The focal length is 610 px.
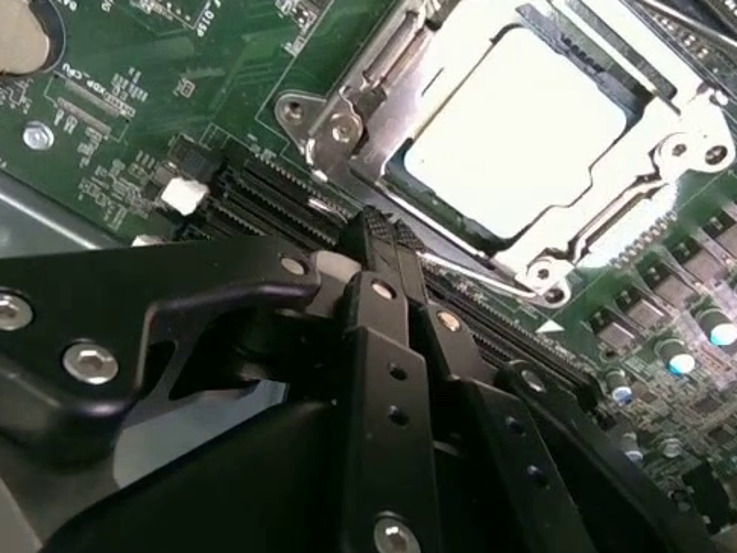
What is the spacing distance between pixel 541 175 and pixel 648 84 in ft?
0.102

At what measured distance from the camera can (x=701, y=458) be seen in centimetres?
22.4

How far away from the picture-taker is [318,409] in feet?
0.282

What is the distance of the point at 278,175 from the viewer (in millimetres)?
161

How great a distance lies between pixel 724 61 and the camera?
0.478ft

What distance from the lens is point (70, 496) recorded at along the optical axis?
0.064 metres

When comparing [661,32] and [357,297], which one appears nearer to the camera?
[357,297]

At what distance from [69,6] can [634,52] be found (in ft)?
0.439

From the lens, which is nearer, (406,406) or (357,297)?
(406,406)

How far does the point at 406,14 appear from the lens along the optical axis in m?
0.136

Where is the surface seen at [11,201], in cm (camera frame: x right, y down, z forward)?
(-9.8, -2.1, 16.0)

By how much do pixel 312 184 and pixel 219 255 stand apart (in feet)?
0.214

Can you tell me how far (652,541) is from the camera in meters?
0.089

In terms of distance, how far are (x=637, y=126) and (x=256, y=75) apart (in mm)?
93

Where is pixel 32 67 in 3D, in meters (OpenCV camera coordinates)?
(-0.081, -0.051, 0.141)

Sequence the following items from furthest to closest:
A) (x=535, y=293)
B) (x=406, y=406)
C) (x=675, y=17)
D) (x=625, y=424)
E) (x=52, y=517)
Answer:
(x=625, y=424) → (x=535, y=293) → (x=675, y=17) → (x=406, y=406) → (x=52, y=517)

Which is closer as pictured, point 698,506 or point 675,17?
point 675,17

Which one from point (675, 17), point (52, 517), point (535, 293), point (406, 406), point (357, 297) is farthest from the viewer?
point (535, 293)

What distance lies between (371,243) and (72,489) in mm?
89

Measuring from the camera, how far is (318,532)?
6.6 centimetres

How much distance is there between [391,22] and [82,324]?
0.325ft

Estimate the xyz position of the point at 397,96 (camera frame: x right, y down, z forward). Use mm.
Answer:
(7, -43, 145)

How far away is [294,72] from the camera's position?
0.486 feet
